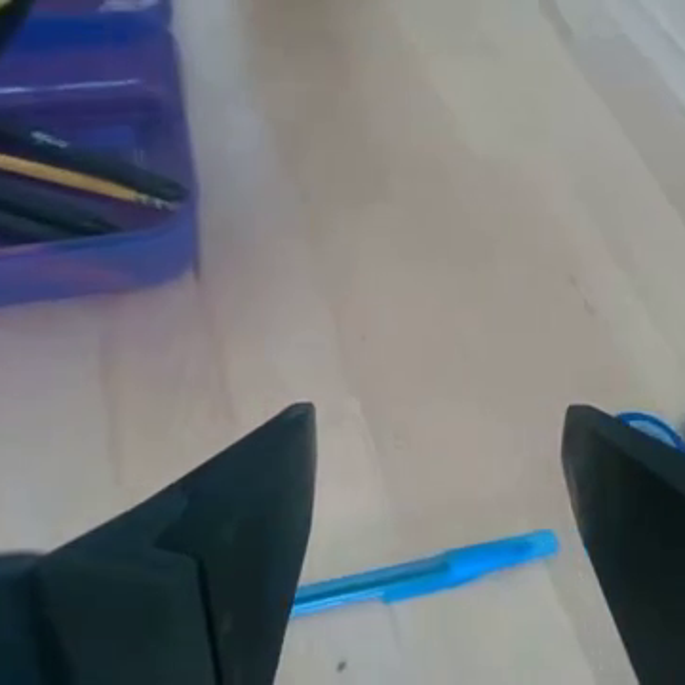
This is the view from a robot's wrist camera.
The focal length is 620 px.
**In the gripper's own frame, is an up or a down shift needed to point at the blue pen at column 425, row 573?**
Down.

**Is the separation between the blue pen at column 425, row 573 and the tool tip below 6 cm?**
No.

